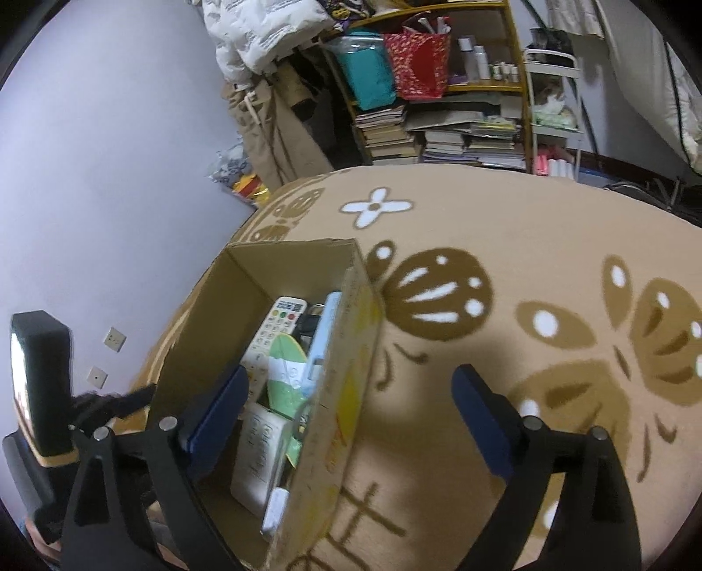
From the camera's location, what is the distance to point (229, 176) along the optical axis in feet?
3.36

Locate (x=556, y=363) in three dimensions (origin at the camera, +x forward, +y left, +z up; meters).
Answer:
(0.185, -0.186, -0.064)

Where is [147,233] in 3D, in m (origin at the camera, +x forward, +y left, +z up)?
(0.897, 0.858, 0.249)

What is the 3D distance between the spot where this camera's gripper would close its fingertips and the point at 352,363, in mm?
73

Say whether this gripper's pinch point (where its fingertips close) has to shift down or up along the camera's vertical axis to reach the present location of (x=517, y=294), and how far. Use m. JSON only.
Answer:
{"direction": "up", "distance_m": 0.034}

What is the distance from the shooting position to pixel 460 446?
0.597ft

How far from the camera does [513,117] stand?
720 mm

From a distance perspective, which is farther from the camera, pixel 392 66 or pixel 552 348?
pixel 392 66

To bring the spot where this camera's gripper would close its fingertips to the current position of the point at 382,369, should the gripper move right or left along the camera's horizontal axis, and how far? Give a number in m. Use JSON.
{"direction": "right", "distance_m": 0.031}

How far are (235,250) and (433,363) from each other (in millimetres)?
219

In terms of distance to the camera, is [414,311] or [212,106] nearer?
[414,311]

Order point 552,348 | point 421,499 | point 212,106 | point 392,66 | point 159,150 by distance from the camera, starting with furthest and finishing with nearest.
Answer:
point 212,106 > point 159,150 > point 392,66 > point 552,348 > point 421,499

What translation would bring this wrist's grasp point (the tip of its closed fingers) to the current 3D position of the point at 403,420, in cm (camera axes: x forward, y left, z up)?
(8.4, -4.6, -7.5)

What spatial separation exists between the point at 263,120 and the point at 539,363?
1.12m

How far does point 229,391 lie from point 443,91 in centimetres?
98.0

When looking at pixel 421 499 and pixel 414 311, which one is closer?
pixel 421 499

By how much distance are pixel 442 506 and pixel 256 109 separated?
1190mm

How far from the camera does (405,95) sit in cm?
71.6

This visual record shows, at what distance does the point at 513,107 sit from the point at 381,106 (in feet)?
1.67

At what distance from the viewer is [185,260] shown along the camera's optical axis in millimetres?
1084

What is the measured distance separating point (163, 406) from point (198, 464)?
16.8 centimetres

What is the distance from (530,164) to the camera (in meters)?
0.78

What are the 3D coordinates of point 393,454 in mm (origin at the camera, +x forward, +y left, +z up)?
(198, -38, -137)

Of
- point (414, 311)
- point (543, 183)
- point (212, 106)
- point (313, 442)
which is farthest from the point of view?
point (212, 106)

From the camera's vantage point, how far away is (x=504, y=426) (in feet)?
0.22

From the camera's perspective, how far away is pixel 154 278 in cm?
97.0

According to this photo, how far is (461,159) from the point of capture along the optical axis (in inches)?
36.50
